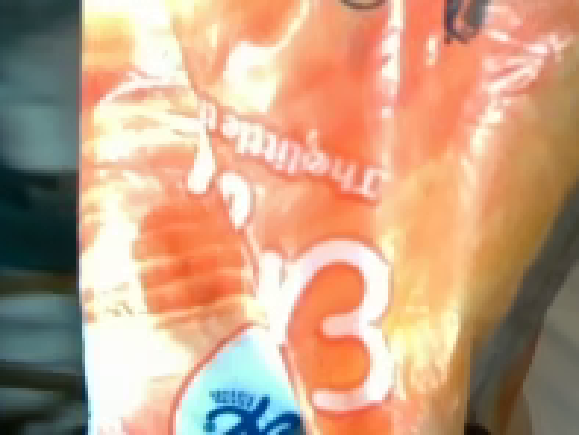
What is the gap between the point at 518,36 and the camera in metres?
0.07

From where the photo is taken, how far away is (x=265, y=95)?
0.09 meters

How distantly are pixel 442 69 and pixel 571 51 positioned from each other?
1.1cm

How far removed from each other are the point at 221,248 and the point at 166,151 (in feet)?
0.04

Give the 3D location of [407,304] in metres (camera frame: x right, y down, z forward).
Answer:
(0.010, 0.007, 0.079)

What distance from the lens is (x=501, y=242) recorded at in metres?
0.08

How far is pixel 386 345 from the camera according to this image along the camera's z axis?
79 millimetres

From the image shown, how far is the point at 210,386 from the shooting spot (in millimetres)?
102

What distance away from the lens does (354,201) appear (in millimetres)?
81

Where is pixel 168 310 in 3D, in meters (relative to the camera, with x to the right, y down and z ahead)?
(-0.012, 0.009, 0.101)

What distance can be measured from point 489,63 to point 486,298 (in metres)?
0.02

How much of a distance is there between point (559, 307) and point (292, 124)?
0.22 m

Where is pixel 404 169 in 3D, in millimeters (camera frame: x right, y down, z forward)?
(10, -4, 79)

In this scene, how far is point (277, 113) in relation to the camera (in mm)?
85

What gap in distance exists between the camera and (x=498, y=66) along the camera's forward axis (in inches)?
2.98

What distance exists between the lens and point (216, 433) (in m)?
0.10
